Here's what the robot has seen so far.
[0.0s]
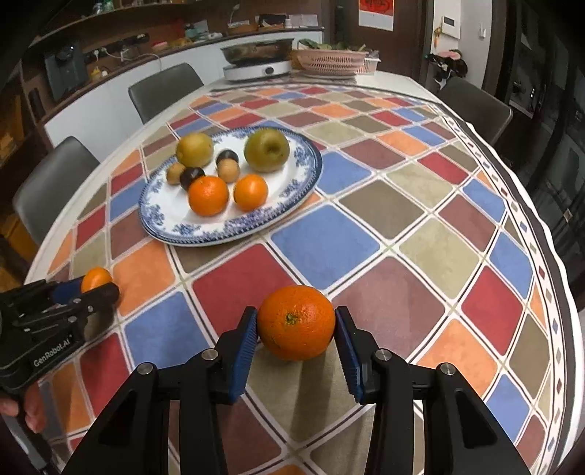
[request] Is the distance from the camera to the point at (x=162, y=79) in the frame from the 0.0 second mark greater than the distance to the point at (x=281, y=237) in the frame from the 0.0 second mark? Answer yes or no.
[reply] yes
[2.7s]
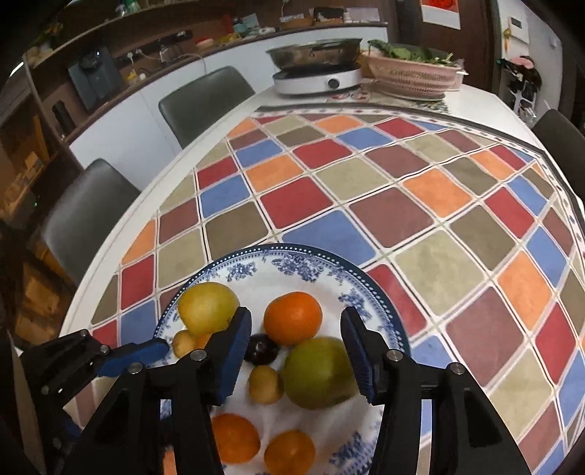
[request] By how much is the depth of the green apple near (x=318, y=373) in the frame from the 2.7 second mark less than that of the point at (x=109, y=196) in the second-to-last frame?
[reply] 15cm
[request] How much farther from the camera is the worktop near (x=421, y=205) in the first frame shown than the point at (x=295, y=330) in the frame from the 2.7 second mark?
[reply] 7cm
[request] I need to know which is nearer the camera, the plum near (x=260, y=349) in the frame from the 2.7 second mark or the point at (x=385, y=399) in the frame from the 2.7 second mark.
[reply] the point at (x=385, y=399) in the frame from the 2.7 second mark
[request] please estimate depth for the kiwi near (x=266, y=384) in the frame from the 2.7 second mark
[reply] 13cm
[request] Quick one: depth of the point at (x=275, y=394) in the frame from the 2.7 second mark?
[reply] 13cm
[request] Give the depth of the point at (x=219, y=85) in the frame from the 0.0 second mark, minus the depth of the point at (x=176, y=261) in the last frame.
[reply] 37cm
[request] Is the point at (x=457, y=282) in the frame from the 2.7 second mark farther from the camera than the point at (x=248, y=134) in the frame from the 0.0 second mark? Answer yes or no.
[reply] no
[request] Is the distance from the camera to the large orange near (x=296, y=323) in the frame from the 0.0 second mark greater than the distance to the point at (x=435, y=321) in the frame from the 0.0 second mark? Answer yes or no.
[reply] no
